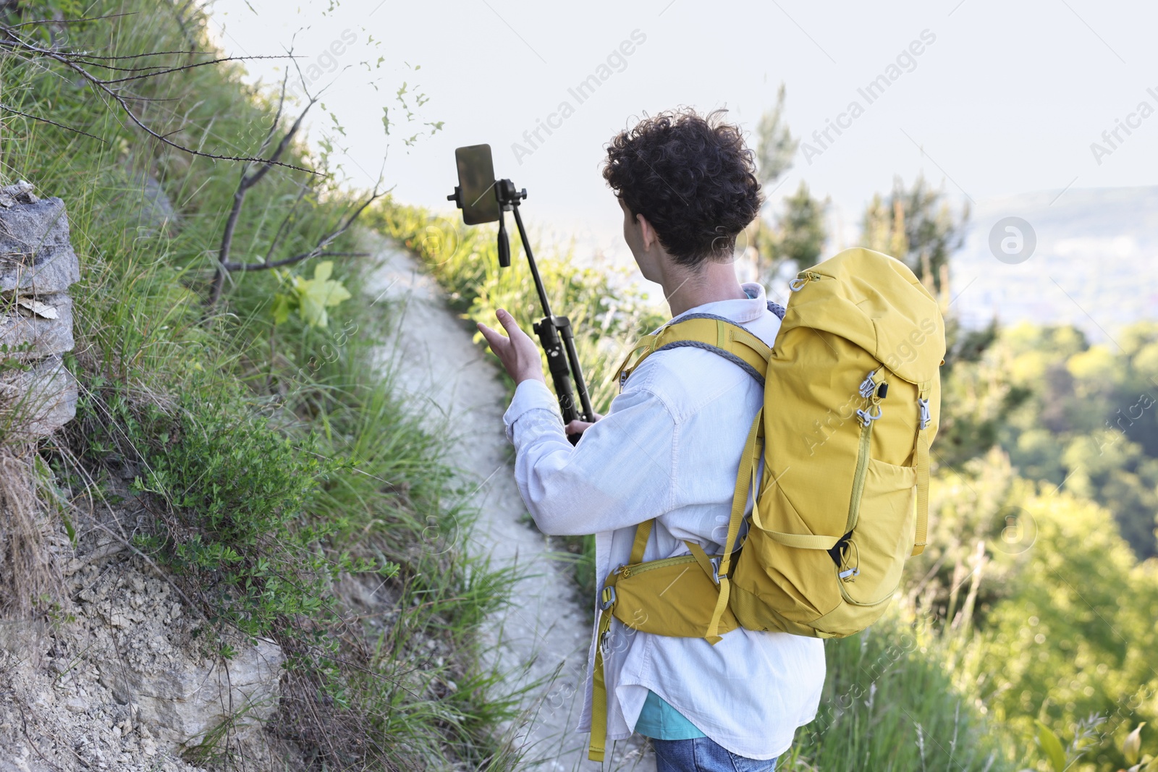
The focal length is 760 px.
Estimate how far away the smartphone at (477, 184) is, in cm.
203.5
